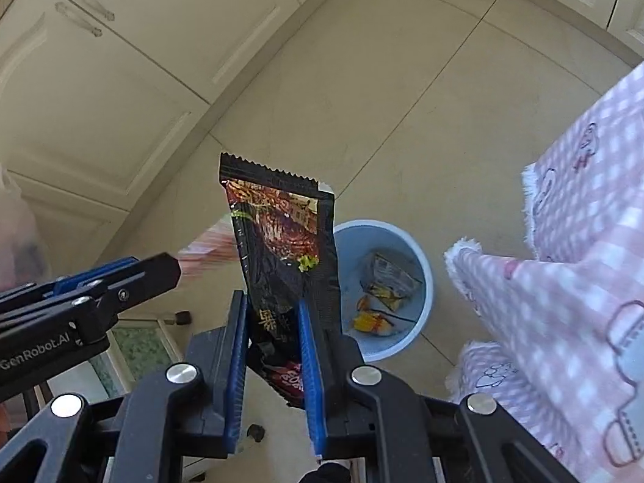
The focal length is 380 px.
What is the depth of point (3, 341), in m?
0.081
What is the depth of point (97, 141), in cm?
91.4
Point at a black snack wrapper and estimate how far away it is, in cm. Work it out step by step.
Pixel: (282, 218)
Endpoints: (246, 282), (337, 269)
Size in pixels = √((337 − 246)² + (282 − 269)²) = 92 px
Physical size ≈ 3.2 cm
Depth = focal length × physical size / size in pixels = 380 × 3.2 / 92 = 13.2 cm
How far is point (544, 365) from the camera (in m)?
0.185
